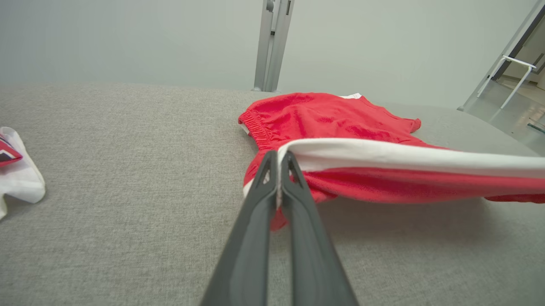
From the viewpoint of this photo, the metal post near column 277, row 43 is 61.0 centimeters away.
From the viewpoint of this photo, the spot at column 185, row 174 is 19.2 centimeters away.
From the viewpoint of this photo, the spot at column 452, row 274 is 16.3 centimeters away.
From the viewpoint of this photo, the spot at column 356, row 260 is 15.9 centimeters away.
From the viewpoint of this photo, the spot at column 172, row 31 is 54.5 centimeters away.
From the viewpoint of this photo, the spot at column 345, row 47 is 64.6 centimeters away.
